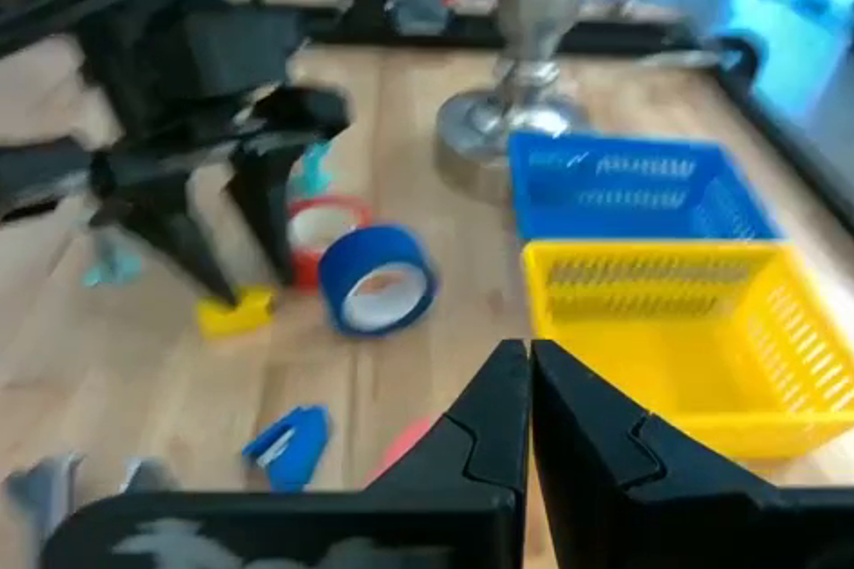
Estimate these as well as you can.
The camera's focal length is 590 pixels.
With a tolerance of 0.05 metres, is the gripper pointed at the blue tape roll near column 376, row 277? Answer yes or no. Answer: no
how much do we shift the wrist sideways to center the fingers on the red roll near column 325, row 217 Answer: That's 0.111 metres left.
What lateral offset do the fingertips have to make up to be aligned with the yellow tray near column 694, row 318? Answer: About 0.115 metres right, I think.
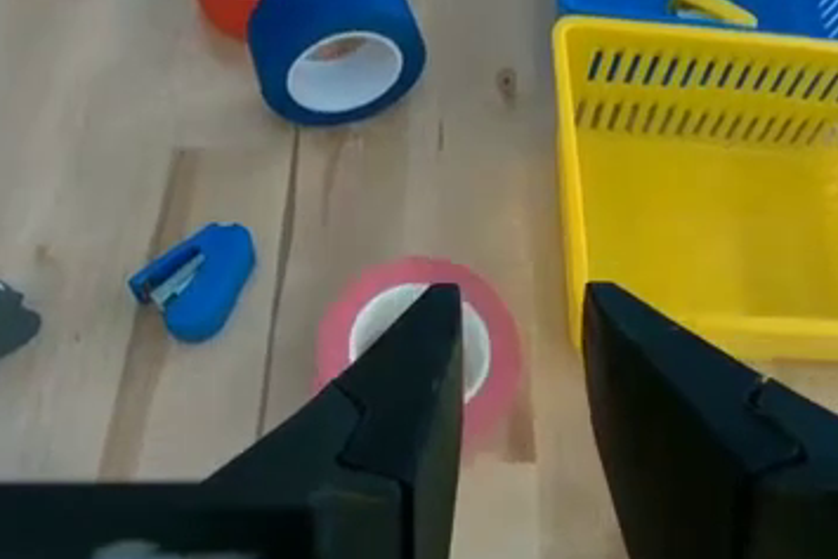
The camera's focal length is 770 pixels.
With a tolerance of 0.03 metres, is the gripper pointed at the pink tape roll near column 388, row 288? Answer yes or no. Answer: no
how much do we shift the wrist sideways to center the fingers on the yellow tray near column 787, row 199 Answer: That's 0.119 metres right.
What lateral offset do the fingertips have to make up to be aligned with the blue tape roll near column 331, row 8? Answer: About 0.055 metres left, I think.
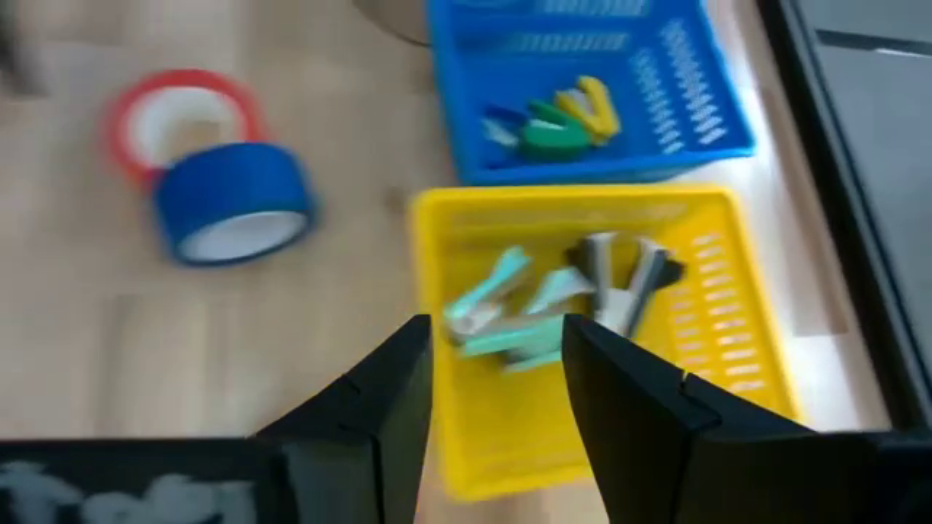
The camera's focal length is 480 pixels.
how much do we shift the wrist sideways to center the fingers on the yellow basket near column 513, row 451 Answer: That's 0.012 metres right.
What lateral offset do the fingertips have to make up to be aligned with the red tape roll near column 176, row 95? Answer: About 0.143 metres left, I think.
